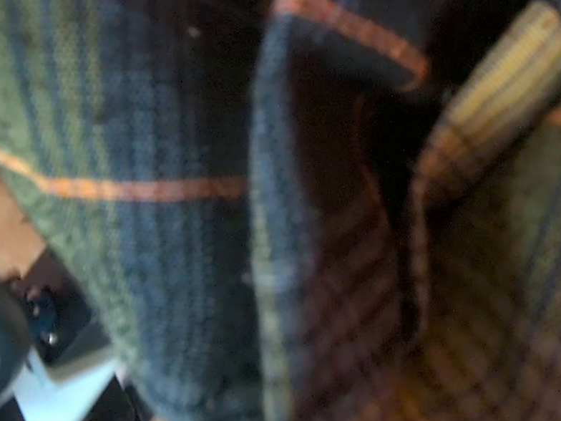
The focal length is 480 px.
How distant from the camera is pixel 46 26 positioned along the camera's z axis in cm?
5.5

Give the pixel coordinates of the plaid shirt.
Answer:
[280,97]

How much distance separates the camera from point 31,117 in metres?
0.060

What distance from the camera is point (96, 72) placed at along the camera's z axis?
0.184ft

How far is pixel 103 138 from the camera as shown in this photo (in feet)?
0.193

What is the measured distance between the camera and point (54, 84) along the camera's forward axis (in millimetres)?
58
